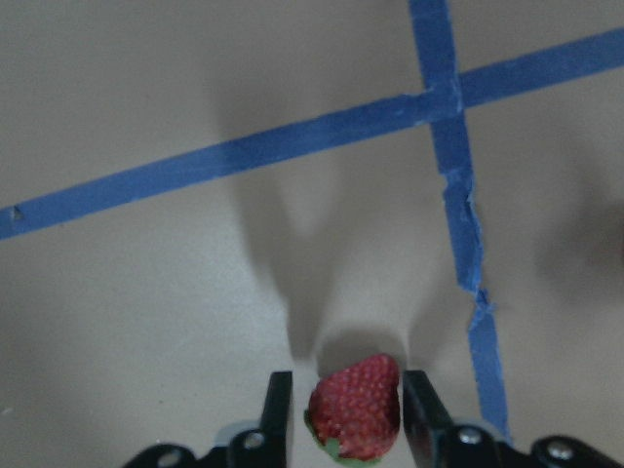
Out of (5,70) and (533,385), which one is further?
(533,385)

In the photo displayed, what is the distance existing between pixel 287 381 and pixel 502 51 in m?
0.118

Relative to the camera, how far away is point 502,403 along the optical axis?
16.7cm

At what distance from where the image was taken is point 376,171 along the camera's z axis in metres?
0.135

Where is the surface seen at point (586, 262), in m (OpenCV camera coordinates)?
(0.087, 0.009, 0.143)

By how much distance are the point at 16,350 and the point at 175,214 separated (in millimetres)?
87

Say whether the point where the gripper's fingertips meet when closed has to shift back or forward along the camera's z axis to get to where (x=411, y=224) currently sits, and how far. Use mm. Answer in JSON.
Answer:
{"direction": "back", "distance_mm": 20}

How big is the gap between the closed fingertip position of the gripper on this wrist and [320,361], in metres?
0.016

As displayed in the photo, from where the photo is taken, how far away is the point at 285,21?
4.72 inches

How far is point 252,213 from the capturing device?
0.142 m

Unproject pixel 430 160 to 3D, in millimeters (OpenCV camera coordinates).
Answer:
(34, -22, 133)

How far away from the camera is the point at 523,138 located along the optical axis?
129 millimetres

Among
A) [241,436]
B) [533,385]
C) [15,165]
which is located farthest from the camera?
[533,385]

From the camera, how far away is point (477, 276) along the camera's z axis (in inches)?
5.77

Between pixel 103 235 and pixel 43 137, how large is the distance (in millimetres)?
34

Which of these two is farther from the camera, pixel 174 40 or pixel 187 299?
pixel 187 299

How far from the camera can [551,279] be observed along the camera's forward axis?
0.146 m

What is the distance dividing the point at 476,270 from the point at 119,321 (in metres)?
0.124

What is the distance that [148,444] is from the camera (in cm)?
18.4

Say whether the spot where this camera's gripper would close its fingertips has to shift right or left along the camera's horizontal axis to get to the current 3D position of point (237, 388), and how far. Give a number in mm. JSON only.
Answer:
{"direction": "left", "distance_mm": 41}

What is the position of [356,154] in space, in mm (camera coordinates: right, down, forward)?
(13, -24, 133)

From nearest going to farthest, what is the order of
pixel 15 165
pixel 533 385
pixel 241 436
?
pixel 241 436
pixel 15 165
pixel 533 385

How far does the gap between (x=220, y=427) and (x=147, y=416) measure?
0.029 m

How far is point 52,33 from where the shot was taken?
0.124 metres

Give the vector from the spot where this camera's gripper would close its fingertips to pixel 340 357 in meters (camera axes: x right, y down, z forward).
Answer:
(-0.002, -0.014, 0.001)

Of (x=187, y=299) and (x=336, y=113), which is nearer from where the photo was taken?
(x=336, y=113)

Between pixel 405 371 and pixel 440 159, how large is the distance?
0.074m
